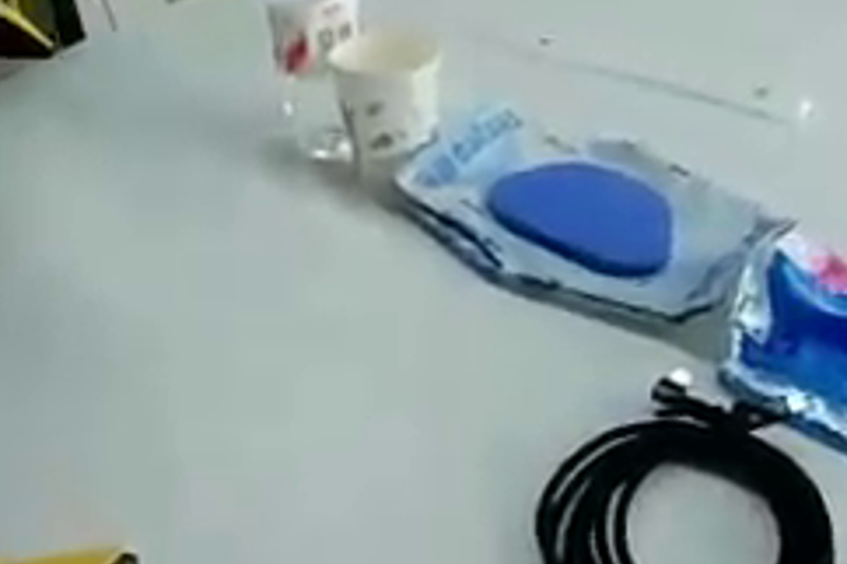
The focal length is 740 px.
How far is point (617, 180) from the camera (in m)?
0.428
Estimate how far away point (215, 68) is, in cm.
65.2
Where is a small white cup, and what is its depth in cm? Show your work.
Pixel: (390, 64)
Endpoints: (341, 101), (439, 101)
Apparent size = 439 - 341 = 98 px
Real size ≈ 5.8 cm
Distance from the camera = focal length · real size / apparent size = 740 · 5.8 / 98 = 43.8 cm
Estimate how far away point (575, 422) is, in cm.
30.4
